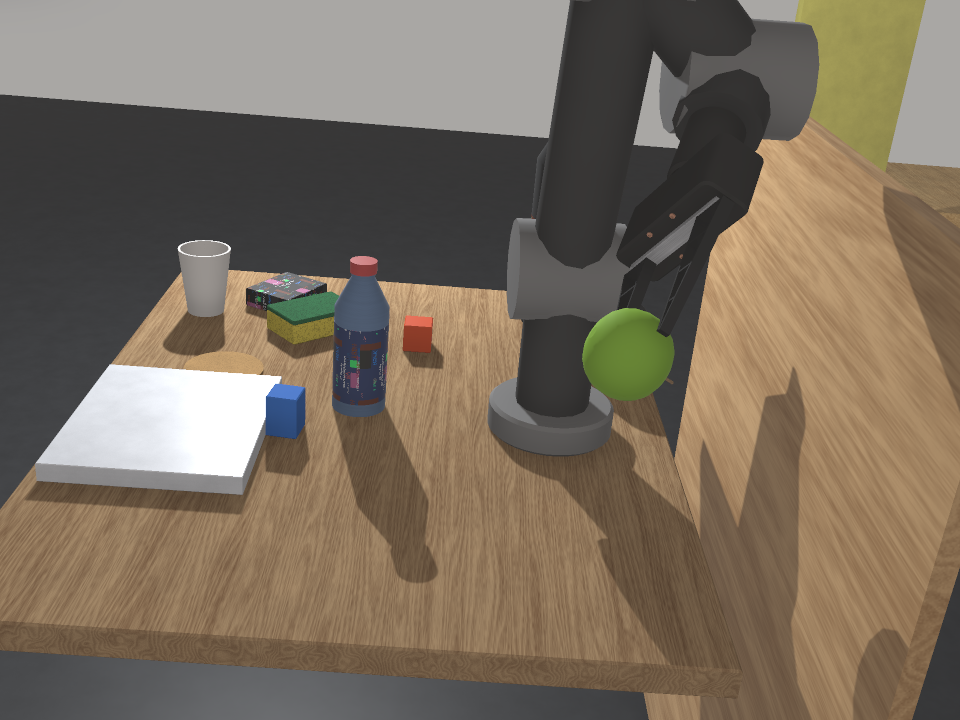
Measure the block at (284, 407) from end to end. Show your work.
Physical size ≈ 5.6 cm
Edge pixels: (283, 437), (286, 385)
Apparent size = √((286 - 283)² + (437 - 385)²) = 52 px
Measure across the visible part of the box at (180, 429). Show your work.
Physical size ≈ 20.6 cm
Edge pixels: (66, 422), (264, 435)
Apparent size = √((264 - 66)² + (435 - 422)²) = 198 px
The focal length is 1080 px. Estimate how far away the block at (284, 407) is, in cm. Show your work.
Depth = focal length × physical size / apparent size = 1080 × 5.6 / 52 = 116.3 cm
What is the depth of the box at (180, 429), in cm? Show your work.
Depth = focal length × physical size / apparent size = 1080 × 20.6 / 198 = 112.4 cm
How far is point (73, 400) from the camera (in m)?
2.695
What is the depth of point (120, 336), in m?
3.065
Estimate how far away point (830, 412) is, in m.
1.071
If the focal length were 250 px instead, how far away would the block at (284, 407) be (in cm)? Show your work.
Depth = focal length × physical size / apparent size = 250 × 5.6 / 52 = 26.9 cm
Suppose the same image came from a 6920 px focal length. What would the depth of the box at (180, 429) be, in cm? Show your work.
Depth = focal length × physical size / apparent size = 6920 × 20.6 / 198 = 720.0 cm
